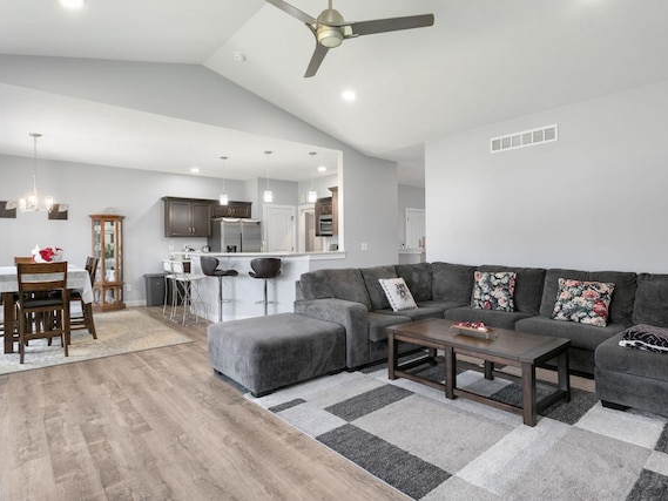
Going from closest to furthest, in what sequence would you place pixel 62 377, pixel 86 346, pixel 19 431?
pixel 19 431 < pixel 62 377 < pixel 86 346

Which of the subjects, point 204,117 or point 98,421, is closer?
point 98,421

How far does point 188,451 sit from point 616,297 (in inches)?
143

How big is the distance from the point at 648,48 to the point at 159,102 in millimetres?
4821

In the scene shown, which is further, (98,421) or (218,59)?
(218,59)

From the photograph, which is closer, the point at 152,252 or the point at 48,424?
the point at 48,424

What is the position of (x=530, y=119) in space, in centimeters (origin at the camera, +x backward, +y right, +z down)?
(-444, 227, -152)

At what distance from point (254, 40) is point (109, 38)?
138 centimetres

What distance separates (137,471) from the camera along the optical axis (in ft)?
6.58

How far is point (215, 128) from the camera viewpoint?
196 inches

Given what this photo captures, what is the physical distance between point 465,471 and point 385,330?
1646mm

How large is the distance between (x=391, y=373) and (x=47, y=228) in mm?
6571

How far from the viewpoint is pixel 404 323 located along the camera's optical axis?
3661 millimetres

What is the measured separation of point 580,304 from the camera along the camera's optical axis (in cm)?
339

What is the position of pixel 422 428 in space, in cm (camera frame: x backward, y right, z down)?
(-237, 55, 110)

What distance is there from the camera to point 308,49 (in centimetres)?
405

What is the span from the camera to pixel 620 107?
12.3 ft

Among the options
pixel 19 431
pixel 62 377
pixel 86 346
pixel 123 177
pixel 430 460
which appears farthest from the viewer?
pixel 123 177

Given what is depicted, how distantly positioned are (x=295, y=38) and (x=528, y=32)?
2.19 metres

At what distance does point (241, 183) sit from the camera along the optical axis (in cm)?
899

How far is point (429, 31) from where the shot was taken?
3527 millimetres

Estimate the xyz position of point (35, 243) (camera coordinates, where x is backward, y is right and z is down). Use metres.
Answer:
(-6.52, -5.04, -0.12)

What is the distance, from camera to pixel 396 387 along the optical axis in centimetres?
305
